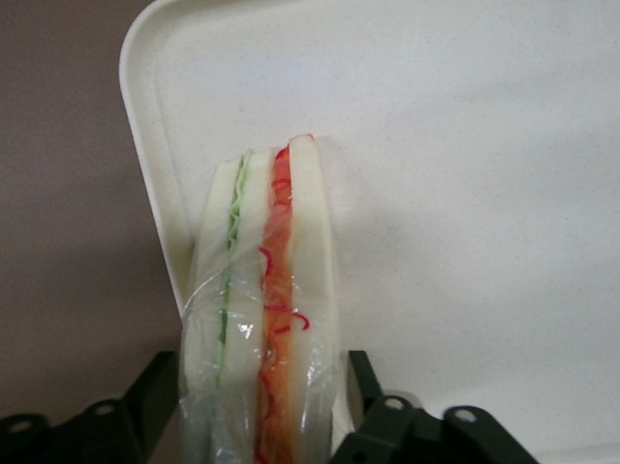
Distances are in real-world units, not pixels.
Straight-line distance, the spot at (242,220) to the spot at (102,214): 3.3 inches.
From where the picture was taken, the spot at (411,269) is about 7.5 inches away.
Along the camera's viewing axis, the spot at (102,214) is 7.7 inches out.
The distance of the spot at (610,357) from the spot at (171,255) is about 8.8 inches.
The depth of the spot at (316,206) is 6.4 inches.
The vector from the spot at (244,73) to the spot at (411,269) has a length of 4.8 inches.
